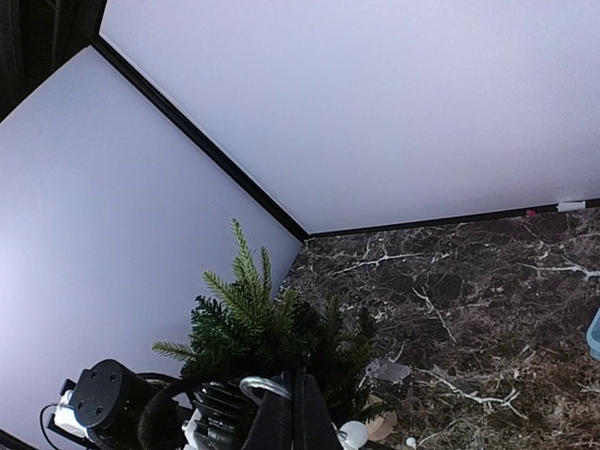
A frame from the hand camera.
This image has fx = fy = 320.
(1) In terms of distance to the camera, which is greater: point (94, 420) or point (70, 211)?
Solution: point (70, 211)
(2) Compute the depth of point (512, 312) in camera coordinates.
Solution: 446 mm
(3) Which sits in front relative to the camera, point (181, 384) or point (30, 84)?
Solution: point (181, 384)
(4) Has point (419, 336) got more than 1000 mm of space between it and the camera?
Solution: no
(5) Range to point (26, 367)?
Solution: 545 mm
